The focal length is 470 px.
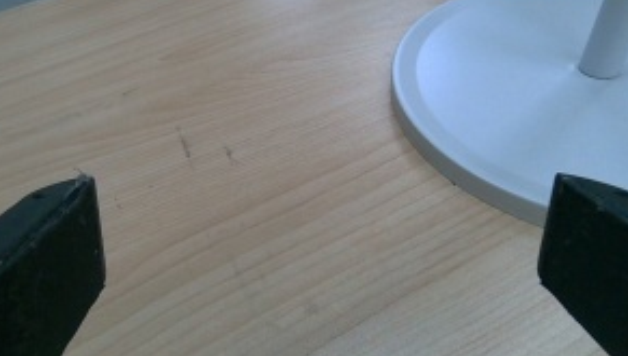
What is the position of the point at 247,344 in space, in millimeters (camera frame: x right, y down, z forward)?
(-26, 64, 180)

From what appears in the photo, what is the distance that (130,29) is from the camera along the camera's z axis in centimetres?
35.5

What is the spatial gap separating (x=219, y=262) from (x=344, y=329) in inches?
2.44

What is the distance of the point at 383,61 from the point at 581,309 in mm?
235

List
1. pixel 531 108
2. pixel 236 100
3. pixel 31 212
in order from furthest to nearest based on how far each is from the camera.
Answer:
pixel 236 100
pixel 531 108
pixel 31 212

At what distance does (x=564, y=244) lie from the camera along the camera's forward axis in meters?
0.083

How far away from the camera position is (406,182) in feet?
0.751

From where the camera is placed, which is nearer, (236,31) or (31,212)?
(31,212)

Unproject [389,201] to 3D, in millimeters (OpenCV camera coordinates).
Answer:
(34, 11, 222)

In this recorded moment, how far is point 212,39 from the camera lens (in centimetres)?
33.4

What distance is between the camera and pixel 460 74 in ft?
0.863

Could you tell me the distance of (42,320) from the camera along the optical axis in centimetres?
7.1

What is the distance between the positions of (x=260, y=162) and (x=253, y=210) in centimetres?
3.2

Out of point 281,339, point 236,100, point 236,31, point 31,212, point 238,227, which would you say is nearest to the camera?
point 31,212

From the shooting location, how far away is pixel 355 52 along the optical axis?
306mm

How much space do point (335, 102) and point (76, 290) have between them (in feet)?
0.691

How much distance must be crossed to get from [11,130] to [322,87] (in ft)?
0.656

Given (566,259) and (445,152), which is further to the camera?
(445,152)

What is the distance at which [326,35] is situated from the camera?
322 millimetres

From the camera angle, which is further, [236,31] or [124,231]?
[236,31]

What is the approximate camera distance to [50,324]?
0.074 metres

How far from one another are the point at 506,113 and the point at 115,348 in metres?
0.209

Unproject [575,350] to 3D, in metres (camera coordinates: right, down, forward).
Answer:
(0.090, 0.060, 0.172)
